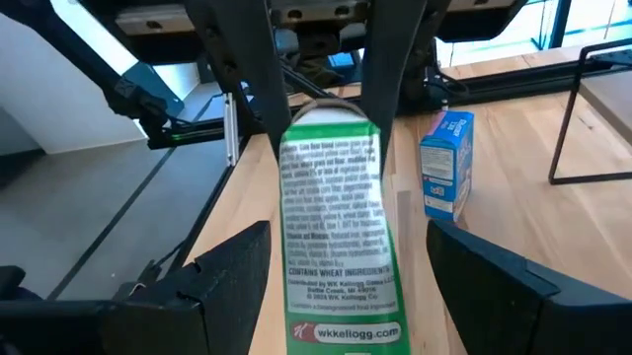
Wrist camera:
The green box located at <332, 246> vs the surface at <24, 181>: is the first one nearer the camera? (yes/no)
Yes
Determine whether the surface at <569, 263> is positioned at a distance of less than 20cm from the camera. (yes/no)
No
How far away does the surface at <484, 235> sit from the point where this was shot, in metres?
0.393m, roughly.
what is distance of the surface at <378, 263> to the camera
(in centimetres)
Estimated at 9.8cm.
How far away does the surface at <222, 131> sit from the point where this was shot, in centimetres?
About 75.9cm.
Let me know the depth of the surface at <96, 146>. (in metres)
Roughly 3.278m from the viewpoint.
